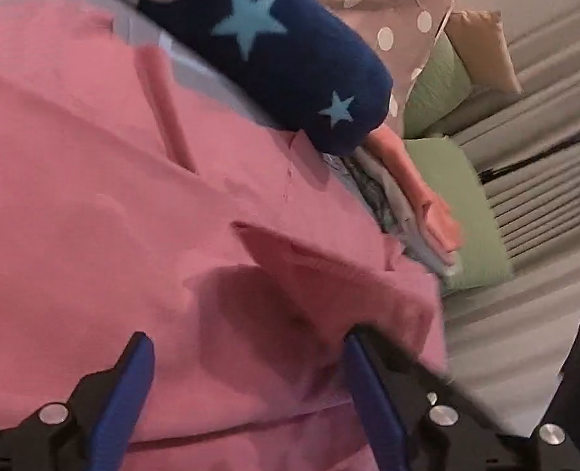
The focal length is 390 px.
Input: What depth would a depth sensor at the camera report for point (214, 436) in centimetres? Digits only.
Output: 13.4
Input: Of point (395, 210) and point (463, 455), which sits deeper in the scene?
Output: point (395, 210)
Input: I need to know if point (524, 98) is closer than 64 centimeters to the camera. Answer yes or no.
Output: no
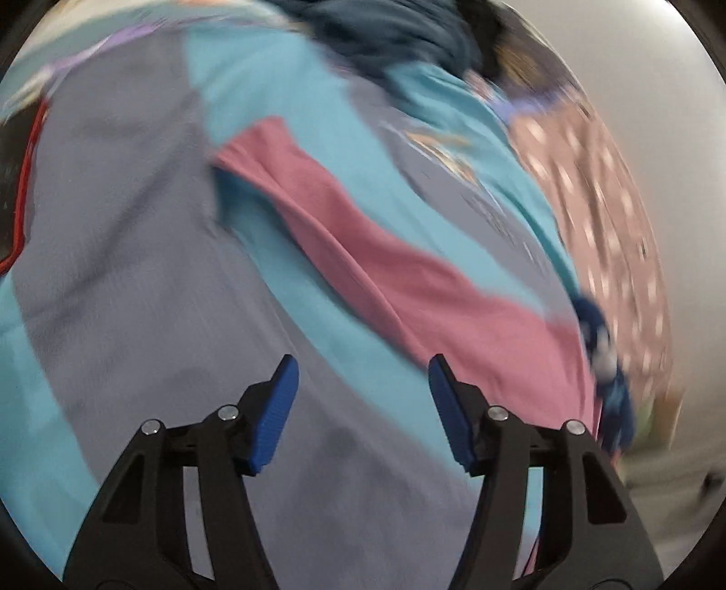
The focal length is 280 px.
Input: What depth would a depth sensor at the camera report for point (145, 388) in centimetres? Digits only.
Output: 10.2
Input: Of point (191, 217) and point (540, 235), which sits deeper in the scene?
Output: point (540, 235)
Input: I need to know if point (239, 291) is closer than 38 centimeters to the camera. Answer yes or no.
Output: yes
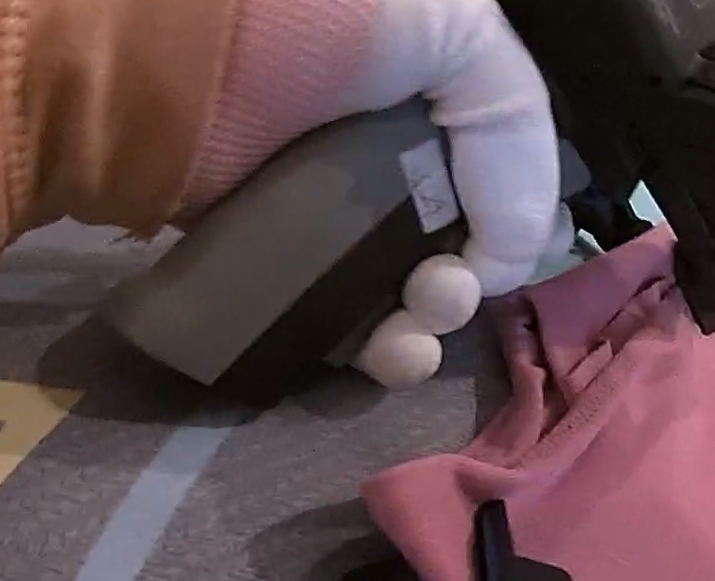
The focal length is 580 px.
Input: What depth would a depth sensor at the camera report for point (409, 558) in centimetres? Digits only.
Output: 9.2
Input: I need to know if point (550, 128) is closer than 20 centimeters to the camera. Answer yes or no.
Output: yes
